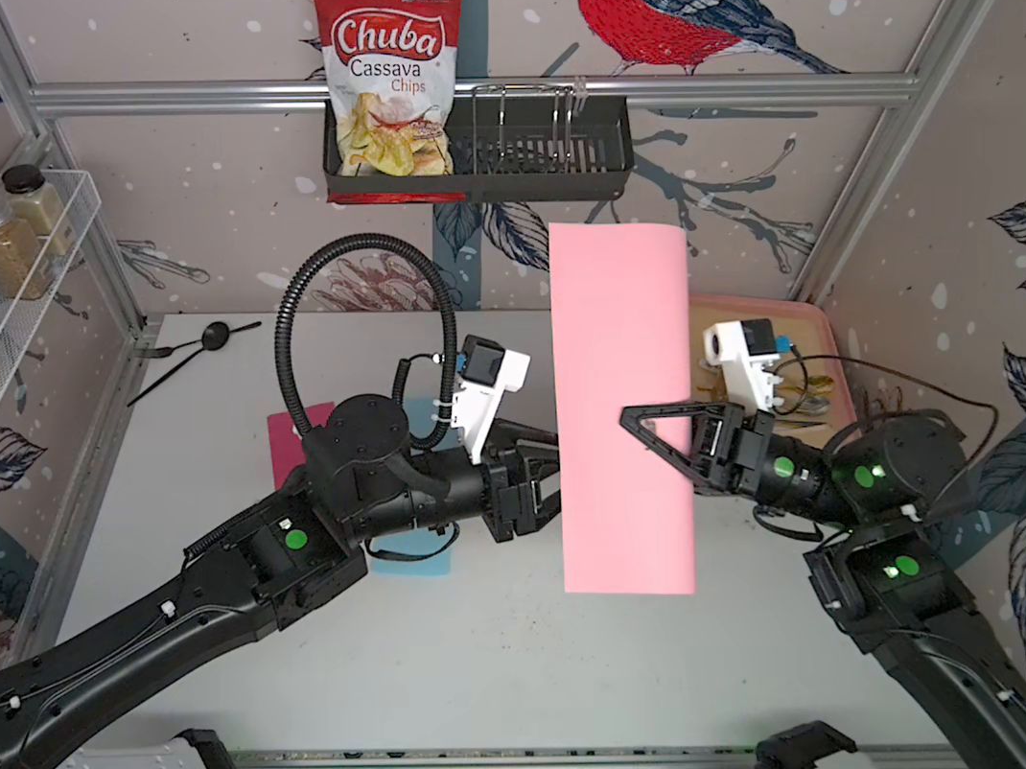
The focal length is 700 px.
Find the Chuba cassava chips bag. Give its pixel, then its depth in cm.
(389, 49), 83.2 cm
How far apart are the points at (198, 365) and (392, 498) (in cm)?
77.6
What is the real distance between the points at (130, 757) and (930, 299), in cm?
107.7
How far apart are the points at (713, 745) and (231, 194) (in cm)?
100.9
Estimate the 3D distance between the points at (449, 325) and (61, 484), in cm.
84.3
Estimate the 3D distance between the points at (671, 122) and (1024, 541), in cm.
69.3
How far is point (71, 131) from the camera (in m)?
1.008
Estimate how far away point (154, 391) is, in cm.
113.7
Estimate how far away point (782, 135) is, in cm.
105.3
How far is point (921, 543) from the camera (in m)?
0.526
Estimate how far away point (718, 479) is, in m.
0.526
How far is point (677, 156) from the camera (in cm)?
107.4
